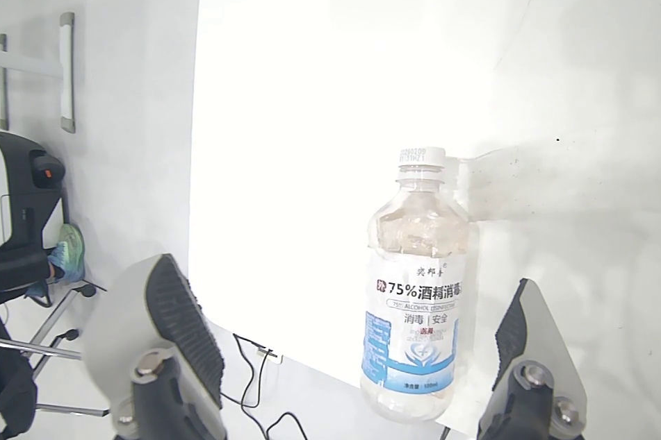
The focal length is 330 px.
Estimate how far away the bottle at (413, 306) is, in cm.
20.9
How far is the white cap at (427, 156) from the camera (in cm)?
19.8
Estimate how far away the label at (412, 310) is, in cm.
21.3
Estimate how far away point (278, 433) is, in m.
1.225
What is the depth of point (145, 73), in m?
1.145
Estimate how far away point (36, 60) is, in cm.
117.6
